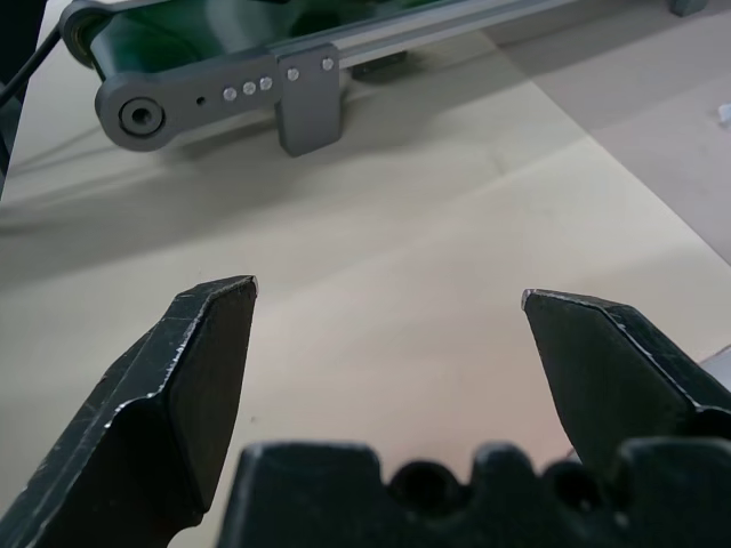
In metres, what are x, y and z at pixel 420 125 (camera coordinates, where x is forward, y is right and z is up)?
(0.316, 0.043, 0.103)

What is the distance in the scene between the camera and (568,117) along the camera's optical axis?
331 millimetres

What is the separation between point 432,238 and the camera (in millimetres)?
248

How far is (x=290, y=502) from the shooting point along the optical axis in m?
0.04

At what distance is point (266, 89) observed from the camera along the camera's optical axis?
0.800 feet

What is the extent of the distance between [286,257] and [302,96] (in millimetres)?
96

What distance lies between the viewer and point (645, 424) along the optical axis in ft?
0.22

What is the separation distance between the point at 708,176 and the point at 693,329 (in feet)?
0.45

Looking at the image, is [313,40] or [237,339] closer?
[237,339]

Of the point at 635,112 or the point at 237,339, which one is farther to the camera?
the point at 635,112

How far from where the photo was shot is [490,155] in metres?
0.30

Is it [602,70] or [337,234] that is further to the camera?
[602,70]

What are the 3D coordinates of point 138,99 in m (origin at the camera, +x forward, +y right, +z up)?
(0.211, -0.104, 0.081)

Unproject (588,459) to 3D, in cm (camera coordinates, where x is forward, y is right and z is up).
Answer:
(7.9, 4.1, -3.3)

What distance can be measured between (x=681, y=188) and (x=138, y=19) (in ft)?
1.13

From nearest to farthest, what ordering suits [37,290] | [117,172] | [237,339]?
[237,339] → [37,290] → [117,172]

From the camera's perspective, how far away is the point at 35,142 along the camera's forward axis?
0.29 m

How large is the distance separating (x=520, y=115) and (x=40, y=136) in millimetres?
330

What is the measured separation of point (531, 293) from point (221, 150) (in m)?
0.24

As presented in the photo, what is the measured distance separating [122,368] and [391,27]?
0.27 m

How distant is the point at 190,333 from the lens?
6.8cm

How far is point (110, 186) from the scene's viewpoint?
0.27 m

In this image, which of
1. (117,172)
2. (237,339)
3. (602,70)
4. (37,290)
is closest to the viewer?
(237,339)
